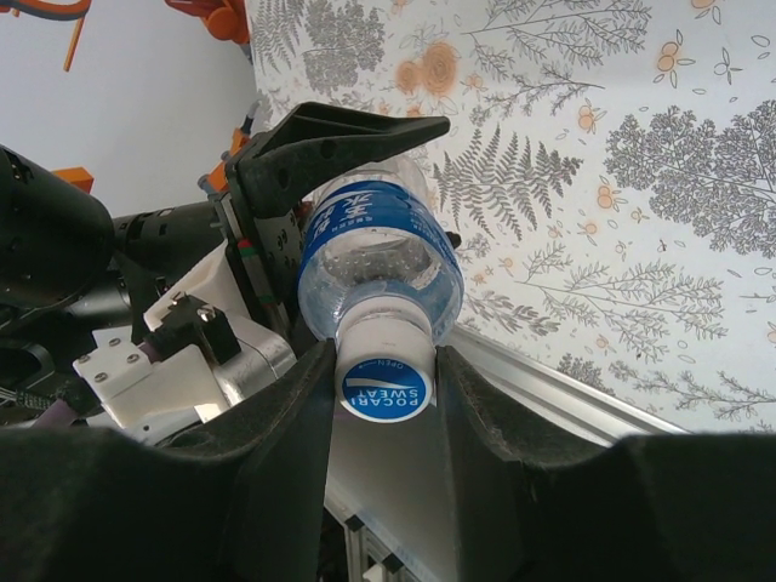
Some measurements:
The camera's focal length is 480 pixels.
the white bottle cap at (386, 354) from gripper fingertips - 0.8 in
